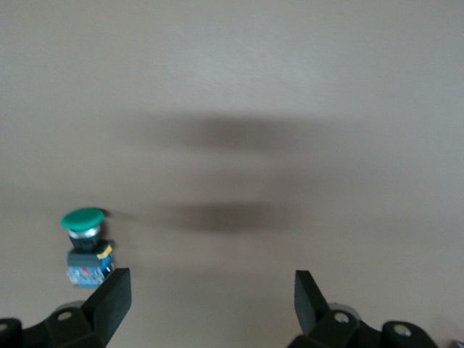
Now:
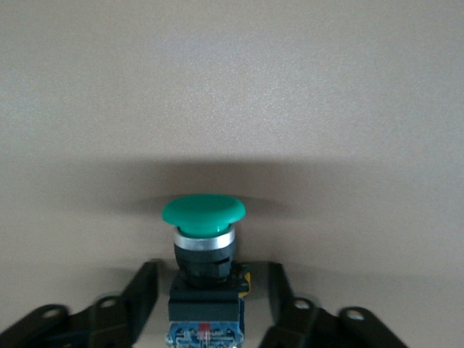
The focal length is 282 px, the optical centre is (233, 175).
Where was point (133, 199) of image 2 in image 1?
[54, 208]
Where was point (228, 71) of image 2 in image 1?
[93, 149]
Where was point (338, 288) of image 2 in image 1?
[158, 253]
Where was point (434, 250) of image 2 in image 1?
[202, 237]
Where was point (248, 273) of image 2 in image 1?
[109, 245]
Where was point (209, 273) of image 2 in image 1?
[83, 246]
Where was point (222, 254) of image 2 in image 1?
[88, 238]
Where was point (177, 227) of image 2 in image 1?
[69, 228]
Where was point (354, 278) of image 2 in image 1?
[165, 248]
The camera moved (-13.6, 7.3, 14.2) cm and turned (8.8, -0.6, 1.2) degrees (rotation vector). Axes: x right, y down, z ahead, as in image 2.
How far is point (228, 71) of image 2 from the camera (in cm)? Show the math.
Match in image 1: (93, 149)
Lens distortion: small
Without the rotation = (93, 149) rotated by (-8.8, 0.6, -1.2) degrees = (97, 195)
Shift in x = 97 - 228 = -131 px
Pixels from centre = 97 - 233 = -136 px
Depth = (focal length * move right - pixels from centre * move ahead) / shift = (282 * (-13.6) - (-136) * 14.2) / (-131) = (-3835.2 - (-1931.2)) / (-131) = -1904 / (-131) = 14.5 cm
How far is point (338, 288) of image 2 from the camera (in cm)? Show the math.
Match in image 1: (158, 253)
Lens distortion: small
Without the rotation = (158, 253) rotated by (-8.8, 0.6, -1.2) degrees = (159, 303)
Shift in x = 159 - 338 = -179 px
Pixels from centre = 159 - 233 = -74 px
Depth = (focal length * move right - pixels from centre * move ahead) / shift = (282 * (-13.6) - (-74) * 14.2) / (-179) = (-3835.2 - (-1050.8)) / (-179) = -2784.4 / (-179) = 15.6 cm
